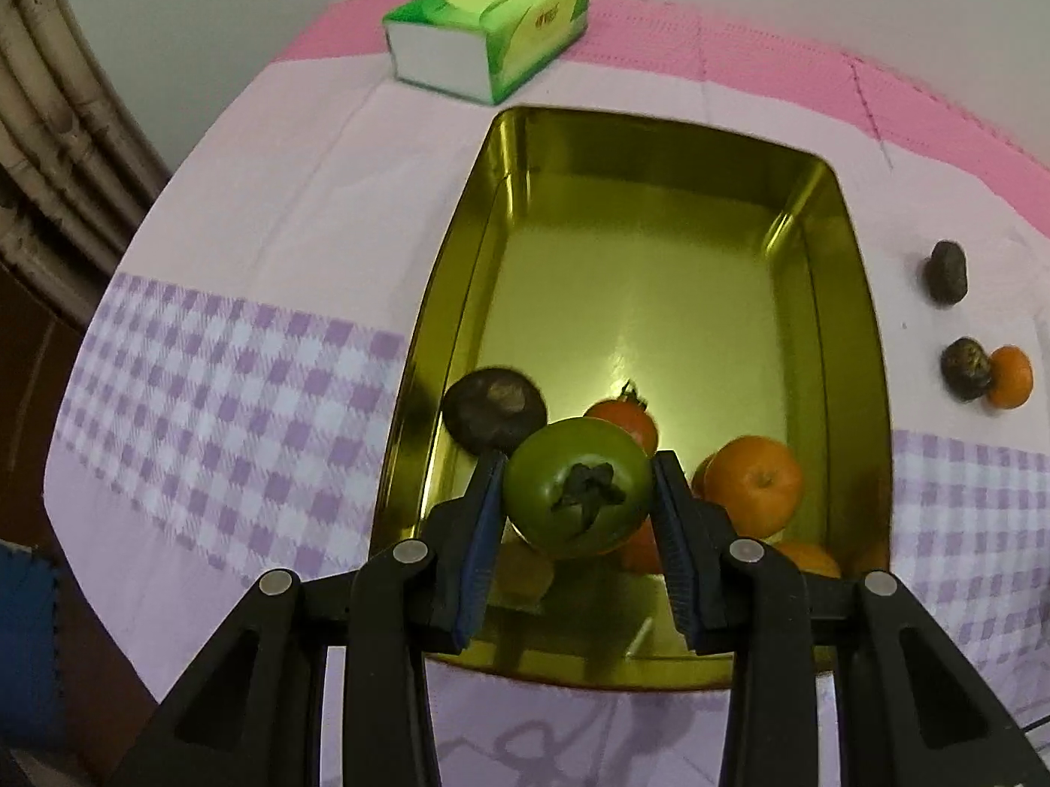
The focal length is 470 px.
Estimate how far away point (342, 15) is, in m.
0.352
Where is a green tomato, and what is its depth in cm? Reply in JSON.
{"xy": [580, 479], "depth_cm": 9.7}
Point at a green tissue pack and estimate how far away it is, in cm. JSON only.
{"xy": [488, 28], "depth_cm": 22.4}
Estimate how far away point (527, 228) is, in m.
0.227
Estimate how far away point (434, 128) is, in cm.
26.3
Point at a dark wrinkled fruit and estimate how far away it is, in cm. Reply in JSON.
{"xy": [948, 263], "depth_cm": 20.9}
